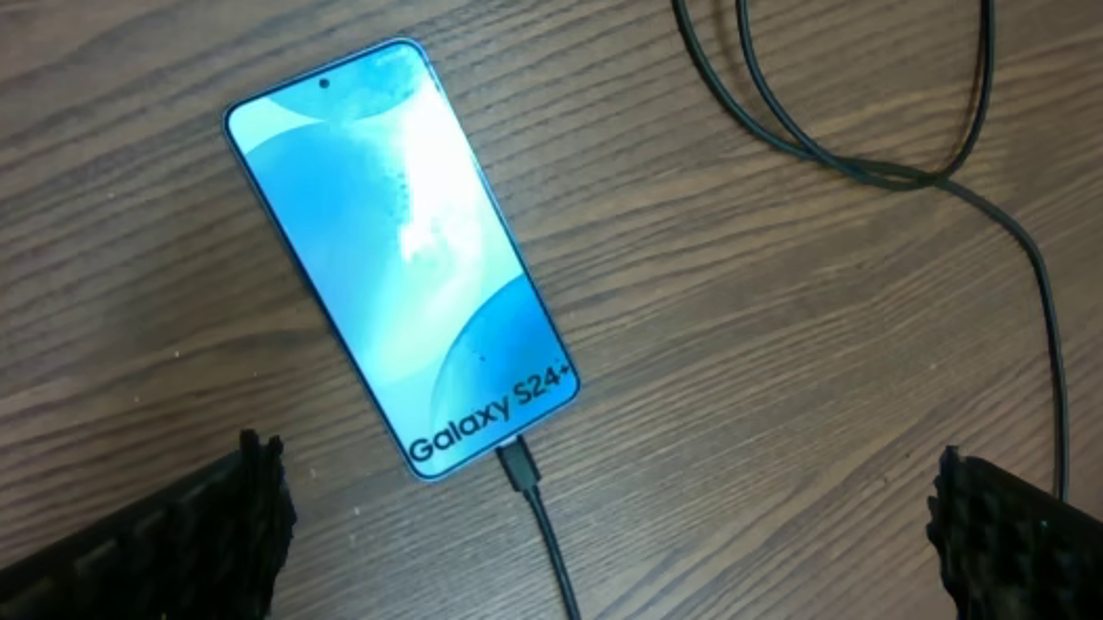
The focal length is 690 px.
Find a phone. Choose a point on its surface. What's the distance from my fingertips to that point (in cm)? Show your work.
Where the fingertips would meet: pixel (610, 484), depth ≈ 9.5 cm
Phone: pixel (347, 137), depth ≈ 24.8 cm
Ahead = object depth - fingertip depth = 24.8 - 9.5 = 15.3 cm
Right of the fingertips ≈ -9.7 cm
Down from the fingertips ≈ -7.2 cm
Distance = √(ahead² + right² + down²) = √(15.3² + (-9.7)² + (-7.2)²) = 19.5 cm
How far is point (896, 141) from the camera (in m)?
0.345
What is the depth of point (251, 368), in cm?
24.8
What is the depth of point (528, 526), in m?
0.288
